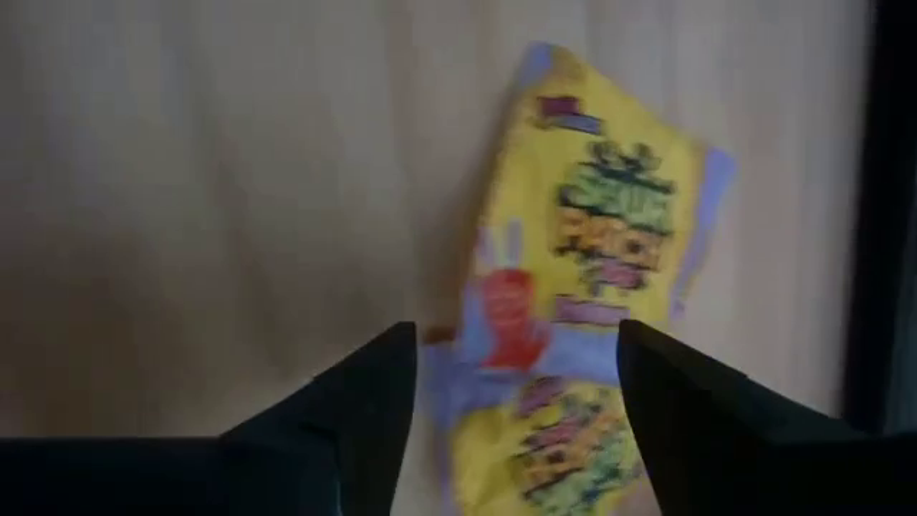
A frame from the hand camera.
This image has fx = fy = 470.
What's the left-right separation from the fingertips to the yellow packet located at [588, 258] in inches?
Close to 0.9 inches to the right.
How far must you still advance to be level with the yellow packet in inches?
Around 0.8 inches to go.
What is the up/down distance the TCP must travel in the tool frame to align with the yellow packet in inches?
0.5 inches up relative to the gripper axis.
